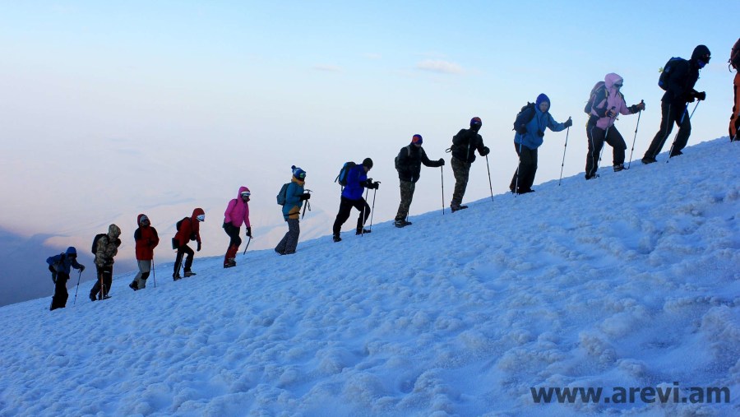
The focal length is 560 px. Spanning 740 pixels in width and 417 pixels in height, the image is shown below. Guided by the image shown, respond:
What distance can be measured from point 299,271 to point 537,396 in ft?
22.4

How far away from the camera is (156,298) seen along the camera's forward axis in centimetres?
1134

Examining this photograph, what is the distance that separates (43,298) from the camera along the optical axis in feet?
67.3

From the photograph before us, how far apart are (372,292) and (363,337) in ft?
5.20

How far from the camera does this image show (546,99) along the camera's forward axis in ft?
39.8

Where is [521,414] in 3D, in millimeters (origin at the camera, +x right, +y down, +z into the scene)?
(985, 1334, 3662)

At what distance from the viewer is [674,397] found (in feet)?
11.1

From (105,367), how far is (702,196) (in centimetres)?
788

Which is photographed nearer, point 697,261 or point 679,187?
point 697,261

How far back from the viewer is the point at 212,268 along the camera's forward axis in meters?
15.0

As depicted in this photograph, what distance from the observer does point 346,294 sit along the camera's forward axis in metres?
7.57

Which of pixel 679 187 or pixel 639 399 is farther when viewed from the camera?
pixel 679 187

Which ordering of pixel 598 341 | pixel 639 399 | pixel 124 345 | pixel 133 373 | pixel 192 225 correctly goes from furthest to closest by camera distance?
pixel 192 225 → pixel 124 345 → pixel 133 373 → pixel 598 341 → pixel 639 399

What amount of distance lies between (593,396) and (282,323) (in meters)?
4.13

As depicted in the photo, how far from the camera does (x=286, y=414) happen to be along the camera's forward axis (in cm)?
430

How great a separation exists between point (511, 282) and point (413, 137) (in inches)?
266

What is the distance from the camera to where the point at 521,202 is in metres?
11.5

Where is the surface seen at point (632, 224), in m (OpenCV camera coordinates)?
(3.34, 0.21, 7.17)

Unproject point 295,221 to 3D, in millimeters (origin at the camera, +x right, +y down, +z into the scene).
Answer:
(-1758, 311, 13328)

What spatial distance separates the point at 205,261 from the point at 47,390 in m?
15.4

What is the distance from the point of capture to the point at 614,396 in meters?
3.61

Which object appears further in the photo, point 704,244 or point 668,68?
point 668,68

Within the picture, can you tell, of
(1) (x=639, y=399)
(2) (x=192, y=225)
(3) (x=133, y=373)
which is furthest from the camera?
(2) (x=192, y=225)
